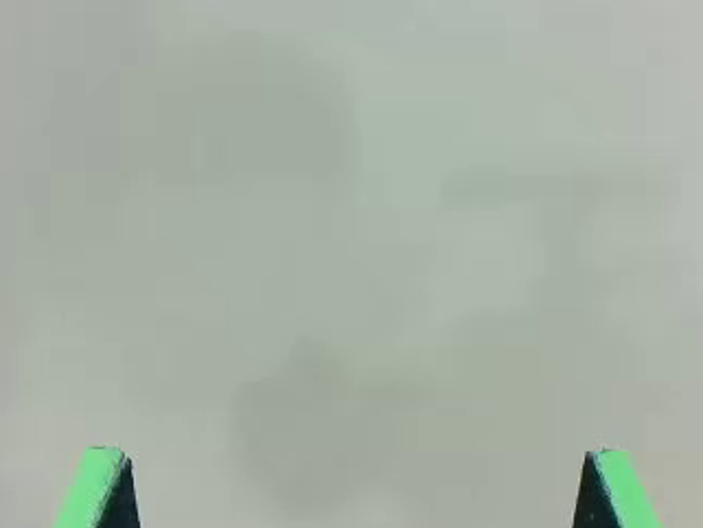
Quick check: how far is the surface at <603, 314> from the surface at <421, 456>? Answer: 85 millimeters or so.
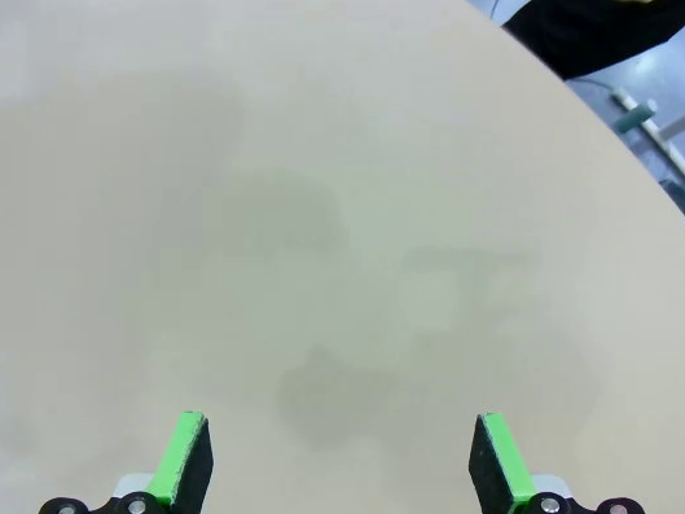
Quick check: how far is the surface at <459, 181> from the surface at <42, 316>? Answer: 276 millimeters or so.
